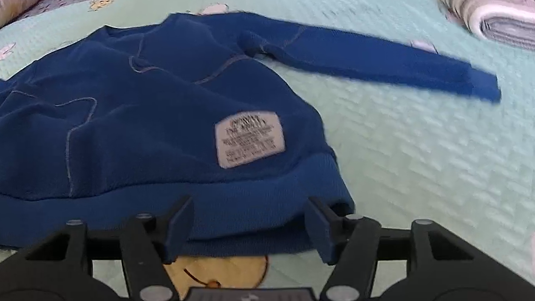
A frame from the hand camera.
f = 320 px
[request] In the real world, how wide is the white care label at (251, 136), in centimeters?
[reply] 5.6 cm wide.
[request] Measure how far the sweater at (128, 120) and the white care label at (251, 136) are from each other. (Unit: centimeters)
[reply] Around 12.8 cm, point to point.
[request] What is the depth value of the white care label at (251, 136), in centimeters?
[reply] It's 26.2 cm away.
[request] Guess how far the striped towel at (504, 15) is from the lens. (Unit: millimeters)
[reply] Close to 400 mm.
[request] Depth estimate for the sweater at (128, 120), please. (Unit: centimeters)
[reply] 29.9 cm.
